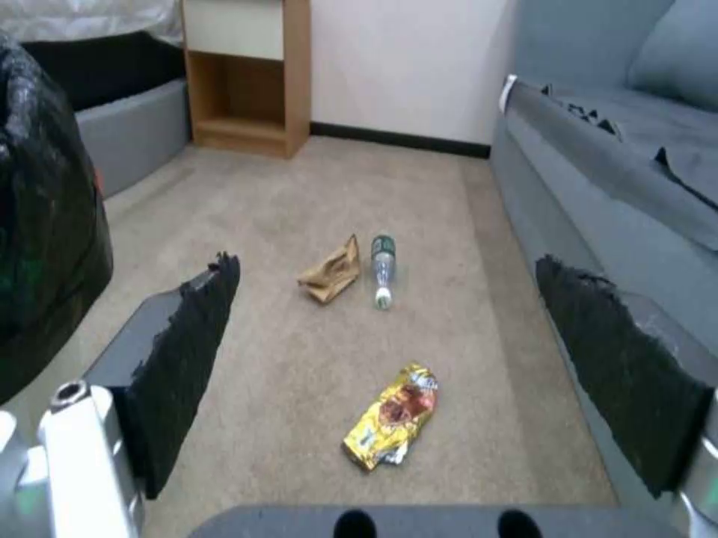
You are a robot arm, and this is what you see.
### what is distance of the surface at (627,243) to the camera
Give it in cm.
49 centimetres.

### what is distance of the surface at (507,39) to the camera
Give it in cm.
145 centimetres.

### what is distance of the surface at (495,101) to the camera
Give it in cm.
154 centimetres.

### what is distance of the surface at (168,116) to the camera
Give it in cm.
130 centimetres.

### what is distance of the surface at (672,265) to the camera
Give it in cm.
41 centimetres.

